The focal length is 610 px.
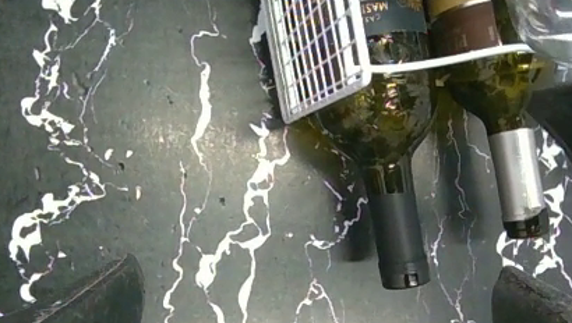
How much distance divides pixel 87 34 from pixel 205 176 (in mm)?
110

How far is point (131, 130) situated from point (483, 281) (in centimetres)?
26.2

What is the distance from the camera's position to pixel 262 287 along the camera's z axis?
1.263ft

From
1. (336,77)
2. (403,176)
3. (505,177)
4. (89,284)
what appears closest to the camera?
(89,284)

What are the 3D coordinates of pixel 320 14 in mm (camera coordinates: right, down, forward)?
(17, -71, 297)

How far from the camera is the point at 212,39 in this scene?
1.276ft

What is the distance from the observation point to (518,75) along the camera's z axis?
362 mm

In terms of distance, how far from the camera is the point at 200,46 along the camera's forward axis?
1.268 ft

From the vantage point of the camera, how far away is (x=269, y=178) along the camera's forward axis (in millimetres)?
391

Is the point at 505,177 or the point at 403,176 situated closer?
the point at 403,176

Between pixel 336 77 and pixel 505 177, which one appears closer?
pixel 336 77

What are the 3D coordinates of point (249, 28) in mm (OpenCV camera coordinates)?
(-23, -85, 396)

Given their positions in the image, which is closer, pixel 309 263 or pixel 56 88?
pixel 56 88

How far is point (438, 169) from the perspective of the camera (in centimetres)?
42.1

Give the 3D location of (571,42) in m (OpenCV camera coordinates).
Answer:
(0.115, -0.048, 0.239)

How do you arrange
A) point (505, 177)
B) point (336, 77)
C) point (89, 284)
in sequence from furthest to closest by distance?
point (505, 177), point (336, 77), point (89, 284)

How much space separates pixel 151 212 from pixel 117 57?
96 mm

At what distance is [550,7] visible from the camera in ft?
0.796

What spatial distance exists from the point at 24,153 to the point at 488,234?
1.020ft

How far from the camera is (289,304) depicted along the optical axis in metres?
0.388

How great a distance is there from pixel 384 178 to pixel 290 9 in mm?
109

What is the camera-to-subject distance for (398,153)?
34.5cm

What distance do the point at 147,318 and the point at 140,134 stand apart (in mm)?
112
